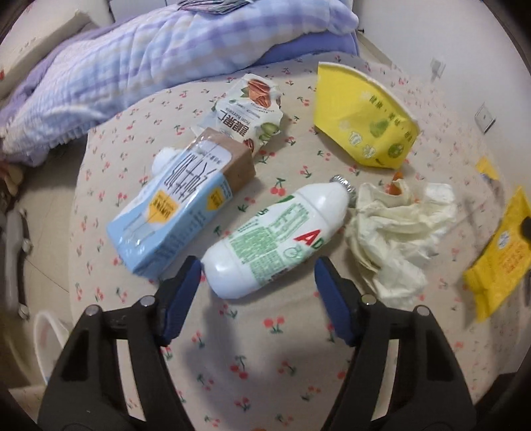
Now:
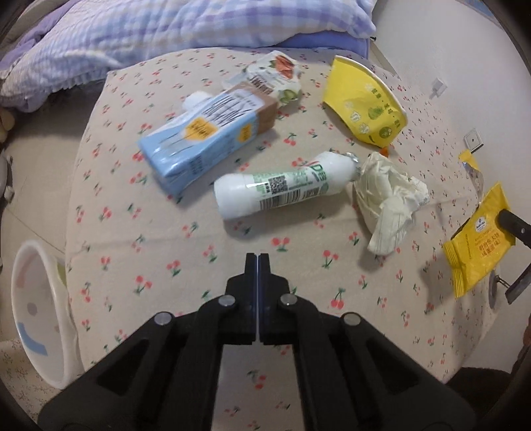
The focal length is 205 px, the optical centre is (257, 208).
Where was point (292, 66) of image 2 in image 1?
[268, 90]
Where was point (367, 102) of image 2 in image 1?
[366, 116]
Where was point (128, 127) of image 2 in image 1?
[107, 197]
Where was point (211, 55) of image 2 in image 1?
[184, 93]
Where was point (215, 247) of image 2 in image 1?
[202, 333]
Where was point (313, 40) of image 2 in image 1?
[293, 49]
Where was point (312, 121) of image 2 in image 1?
[304, 155]
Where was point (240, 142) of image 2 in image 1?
[212, 210]
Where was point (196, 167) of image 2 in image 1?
[166, 252]
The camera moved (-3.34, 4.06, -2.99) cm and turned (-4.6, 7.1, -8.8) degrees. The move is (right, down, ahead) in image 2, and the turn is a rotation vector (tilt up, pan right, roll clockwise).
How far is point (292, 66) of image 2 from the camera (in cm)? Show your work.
In image 1: (268, 90)
Lens distortion: too large to triangulate
Estimated depth ≈ 20.0 cm
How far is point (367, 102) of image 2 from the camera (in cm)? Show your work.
In image 1: (366, 116)
Lens distortion: too large to triangulate
Estimated depth ≈ 18.0 cm
